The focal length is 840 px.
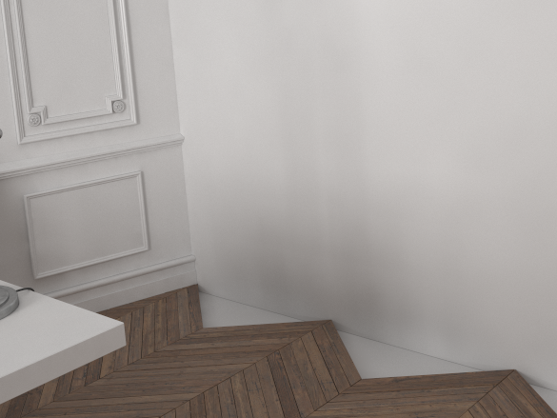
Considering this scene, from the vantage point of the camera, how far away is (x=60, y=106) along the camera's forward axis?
3925 millimetres

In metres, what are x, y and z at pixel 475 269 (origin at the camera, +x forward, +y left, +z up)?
(3.34, -0.76, -0.23)

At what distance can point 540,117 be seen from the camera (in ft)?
9.81

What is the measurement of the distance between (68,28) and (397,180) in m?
1.69

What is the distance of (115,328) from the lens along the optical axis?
6.84ft

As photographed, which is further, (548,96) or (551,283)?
(551,283)

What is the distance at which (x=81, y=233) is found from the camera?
4.10 meters

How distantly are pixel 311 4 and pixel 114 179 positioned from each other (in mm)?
1343

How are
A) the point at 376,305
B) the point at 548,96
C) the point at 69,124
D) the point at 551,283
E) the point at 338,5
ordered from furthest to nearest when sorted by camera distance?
the point at 69,124 → the point at 376,305 → the point at 338,5 → the point at 551,283 → the point at 548,96

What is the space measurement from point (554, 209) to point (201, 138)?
1.82 meters

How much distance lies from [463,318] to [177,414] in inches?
46.1

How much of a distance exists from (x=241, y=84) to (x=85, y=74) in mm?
752

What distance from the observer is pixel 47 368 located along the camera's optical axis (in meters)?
1.95

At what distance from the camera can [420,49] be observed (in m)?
3.24

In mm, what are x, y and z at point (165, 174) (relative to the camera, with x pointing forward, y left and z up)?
(4294, 577, 175)

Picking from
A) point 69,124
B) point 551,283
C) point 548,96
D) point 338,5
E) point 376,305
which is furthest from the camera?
point 69,124

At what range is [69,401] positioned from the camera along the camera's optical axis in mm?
3362

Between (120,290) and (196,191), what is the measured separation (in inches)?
24.2

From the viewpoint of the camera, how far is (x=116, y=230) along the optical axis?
4.20 meters

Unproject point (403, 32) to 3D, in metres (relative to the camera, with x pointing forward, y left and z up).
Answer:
(3.27, -0.49, 0.69)

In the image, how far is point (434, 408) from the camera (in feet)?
10.2

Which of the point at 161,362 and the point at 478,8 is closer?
the point at 478,8

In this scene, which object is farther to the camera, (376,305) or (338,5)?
(376,305)
